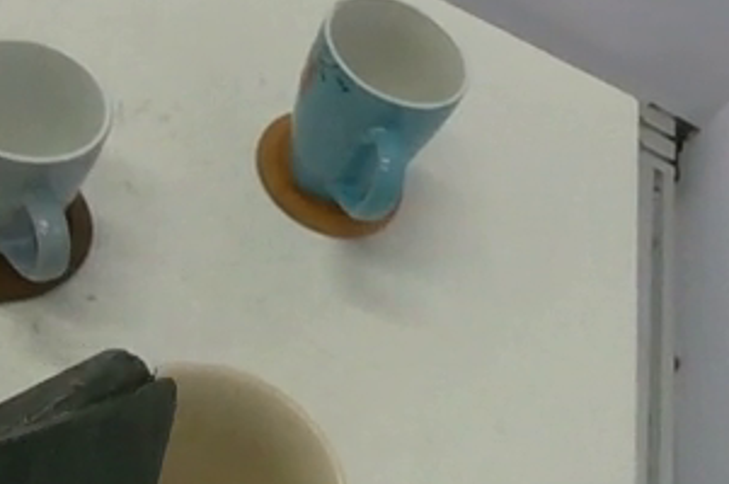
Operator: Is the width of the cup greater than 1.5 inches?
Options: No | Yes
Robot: Yes
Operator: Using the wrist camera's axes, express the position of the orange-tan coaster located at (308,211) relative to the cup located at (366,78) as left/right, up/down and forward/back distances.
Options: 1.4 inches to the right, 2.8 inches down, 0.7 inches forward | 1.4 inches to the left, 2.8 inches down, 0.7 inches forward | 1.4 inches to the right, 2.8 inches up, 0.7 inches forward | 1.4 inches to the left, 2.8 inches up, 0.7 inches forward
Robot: 1.4 inches to the left, 2.8 inches down, 0.7 inches forward
